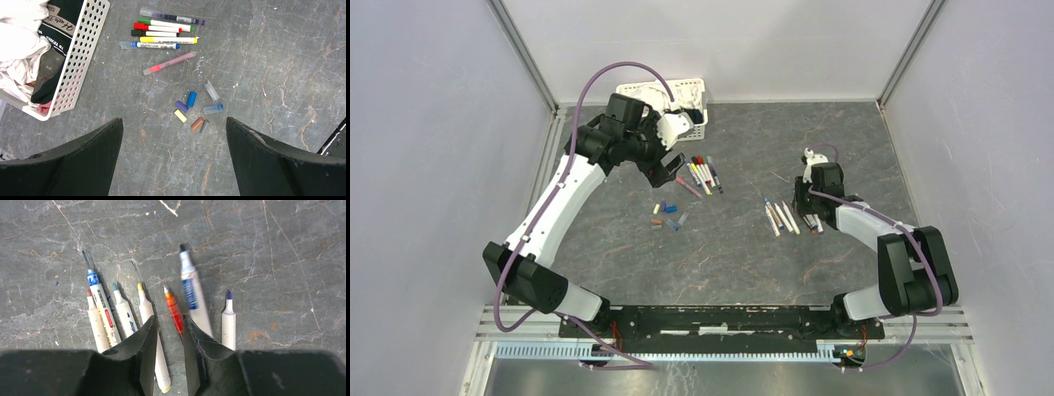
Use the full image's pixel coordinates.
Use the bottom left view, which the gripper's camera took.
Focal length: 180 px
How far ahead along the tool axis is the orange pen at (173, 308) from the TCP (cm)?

1.9 cm forward.

